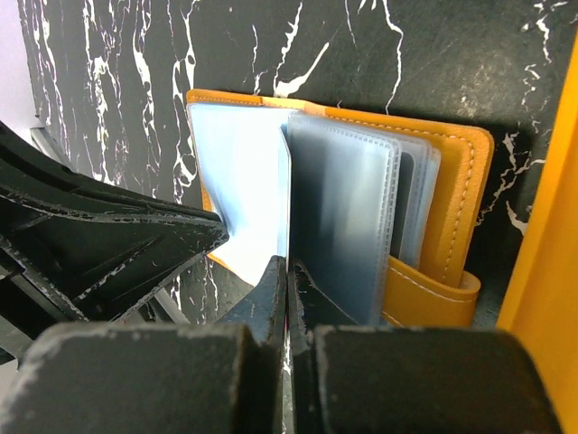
farther one between the surface at (107,191) and the surface at (320,313): the surface at (107,191)
closer: the surface at (517,310) or the surface at (10,255): the surface at (517,310)
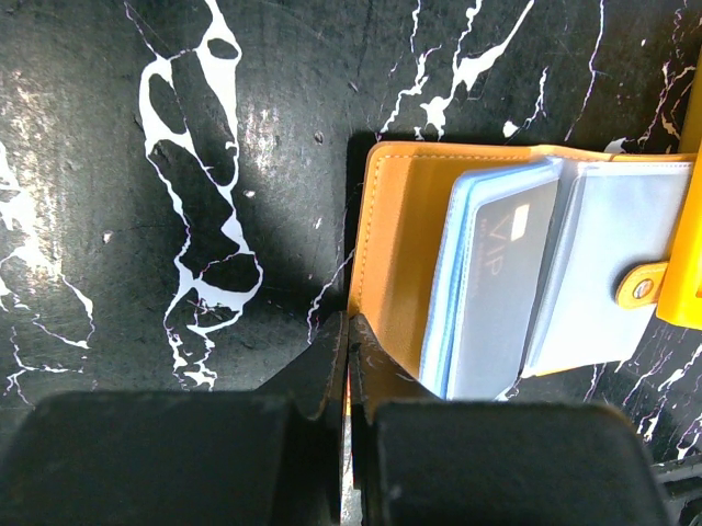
farther one between the surface at (371,352) and the surface at (609,344): the surface at (609,344)
closer: the surface at (535,443) or the surface at (383,368): the surface at (535,443)
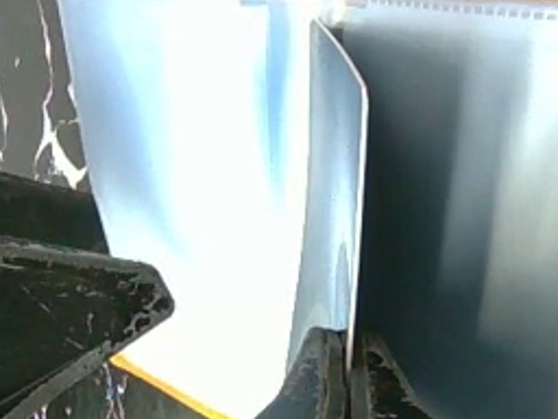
farther one between the surface at (426,14) and the surface at (260,210): the surface at (260,210)
